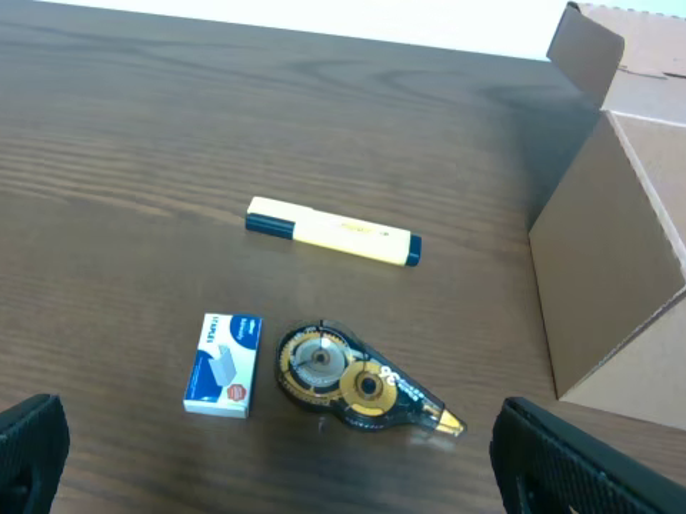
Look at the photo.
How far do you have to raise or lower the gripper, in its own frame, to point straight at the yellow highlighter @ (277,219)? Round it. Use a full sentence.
The up/down move of the end effector in its own frame that lines it up with the yellow highlighter @ (277,219) is 4 cm down.
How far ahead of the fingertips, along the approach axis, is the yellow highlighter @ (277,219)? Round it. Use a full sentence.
The forward offset of the yellow highlighter from the gripper's fingertips along the approach axis is 22 cm.
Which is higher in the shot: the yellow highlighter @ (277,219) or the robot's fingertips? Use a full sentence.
In the shot, the yellow highlighter @ (277,219) appears higher than the robot's fingertips.
